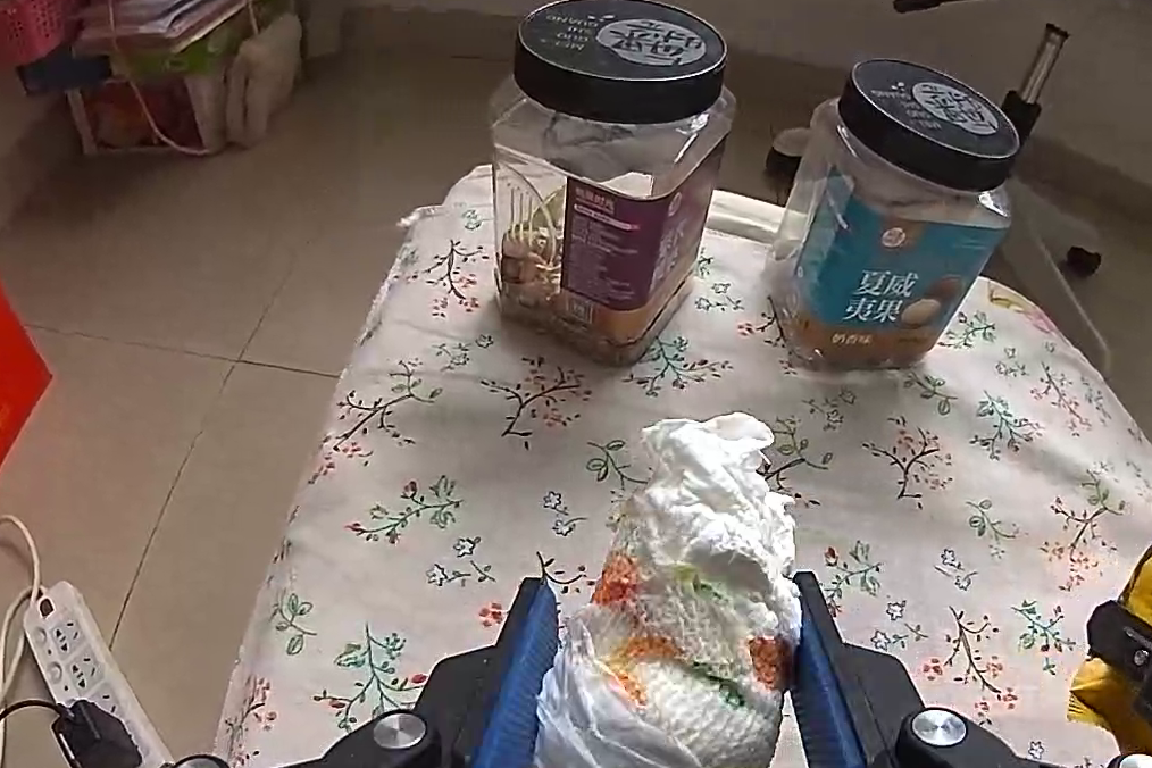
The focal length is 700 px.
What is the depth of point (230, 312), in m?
0.693
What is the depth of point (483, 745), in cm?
7.6
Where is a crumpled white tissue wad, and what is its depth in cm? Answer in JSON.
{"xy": [684, 652], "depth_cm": 10.2}
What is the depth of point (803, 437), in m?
0.362
